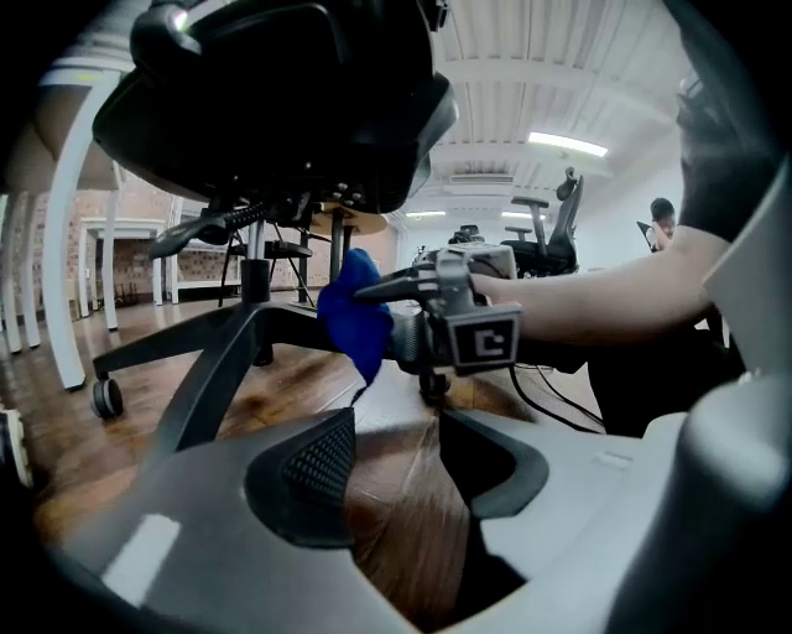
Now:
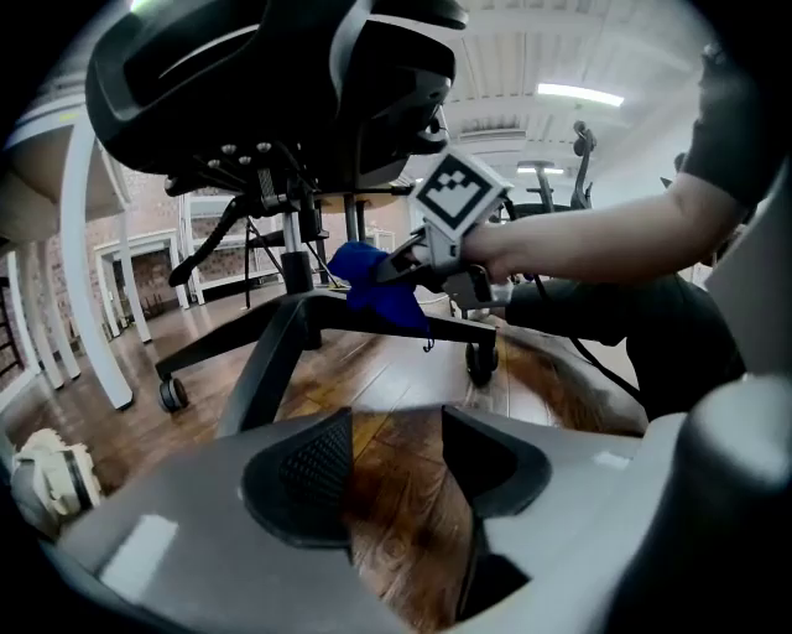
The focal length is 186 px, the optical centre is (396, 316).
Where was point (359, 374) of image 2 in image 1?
[313, 397]
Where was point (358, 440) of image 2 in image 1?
hidden
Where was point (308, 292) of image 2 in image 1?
[263, 303]
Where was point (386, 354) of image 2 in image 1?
[346, 379]
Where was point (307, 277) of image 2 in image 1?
[265, 288]
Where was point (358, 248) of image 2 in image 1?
moved
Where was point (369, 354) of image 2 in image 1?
[328, 377]
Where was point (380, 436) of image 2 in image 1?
hidden
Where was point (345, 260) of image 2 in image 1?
moved
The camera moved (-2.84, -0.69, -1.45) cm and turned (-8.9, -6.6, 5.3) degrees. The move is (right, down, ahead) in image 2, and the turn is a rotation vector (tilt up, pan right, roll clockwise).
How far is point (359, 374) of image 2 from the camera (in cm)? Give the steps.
In image 1: (313, 397)
Lens distortion: too large to triangulate
Depth by eye ≈ 35.7 cm
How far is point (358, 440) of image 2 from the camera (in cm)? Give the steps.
In image 1: hidden, so can't triangulate
Depth by eye ≈ 21.7 cm
